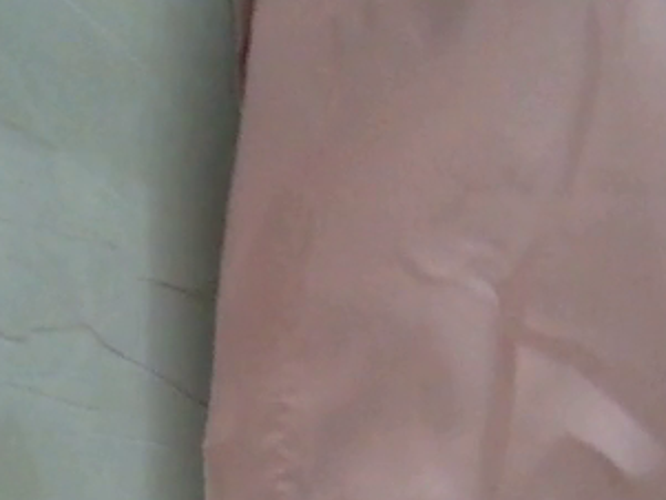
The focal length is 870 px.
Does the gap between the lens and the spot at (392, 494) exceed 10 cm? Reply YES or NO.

YES

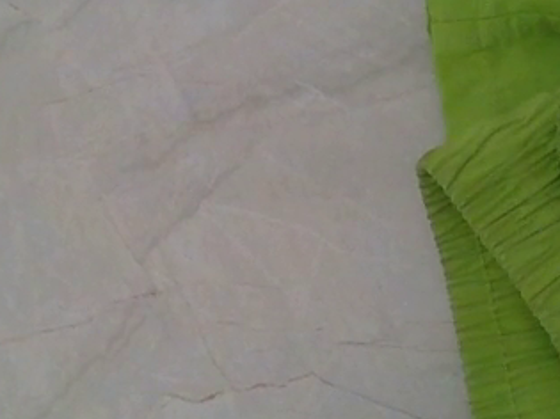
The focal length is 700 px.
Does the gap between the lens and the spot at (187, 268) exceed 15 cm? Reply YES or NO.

YES

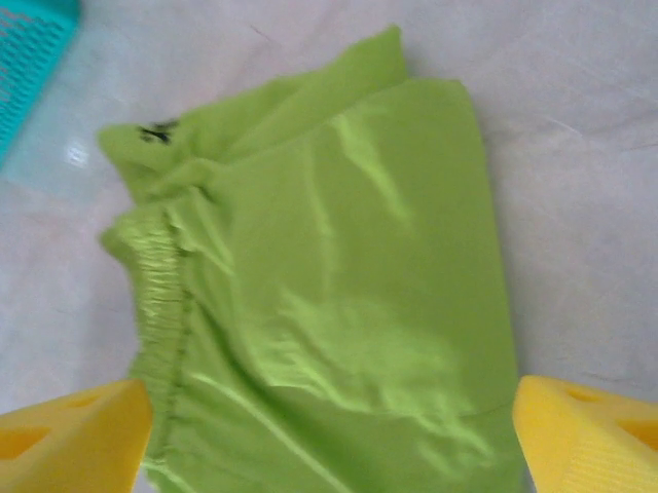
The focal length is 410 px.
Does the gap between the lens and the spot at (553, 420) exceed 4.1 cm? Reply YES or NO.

YES

